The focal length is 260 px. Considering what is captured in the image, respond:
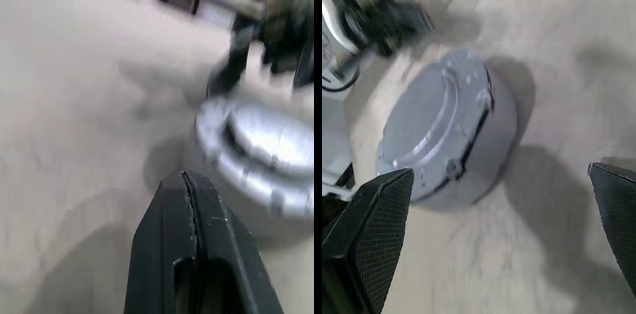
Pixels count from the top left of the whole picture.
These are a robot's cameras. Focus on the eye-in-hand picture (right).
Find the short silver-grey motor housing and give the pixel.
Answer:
(495, 141)

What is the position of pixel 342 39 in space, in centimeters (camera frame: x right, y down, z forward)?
(-12.0, -10.3, 22.4)

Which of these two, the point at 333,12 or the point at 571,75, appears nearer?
the point at 571,75

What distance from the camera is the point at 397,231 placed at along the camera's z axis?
82mm

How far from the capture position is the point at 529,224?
0.12 meters

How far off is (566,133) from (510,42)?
86 millimetres

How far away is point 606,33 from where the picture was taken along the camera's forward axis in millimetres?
129

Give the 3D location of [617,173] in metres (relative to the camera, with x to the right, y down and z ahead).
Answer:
(0.044, 0.005, 0.082)

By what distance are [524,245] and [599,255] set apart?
0.03 m

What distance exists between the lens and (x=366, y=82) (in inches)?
13.21

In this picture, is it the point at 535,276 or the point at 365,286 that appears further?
the point at 535,276

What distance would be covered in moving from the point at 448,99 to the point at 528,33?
0.07m

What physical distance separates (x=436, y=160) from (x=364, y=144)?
0.19 metres

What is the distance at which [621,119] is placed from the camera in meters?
0.11

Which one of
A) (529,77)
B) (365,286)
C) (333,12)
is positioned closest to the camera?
(365,286)

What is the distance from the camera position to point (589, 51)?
132 millimetres

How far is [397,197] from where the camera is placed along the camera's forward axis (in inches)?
3.30

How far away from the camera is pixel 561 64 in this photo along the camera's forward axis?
0.14m
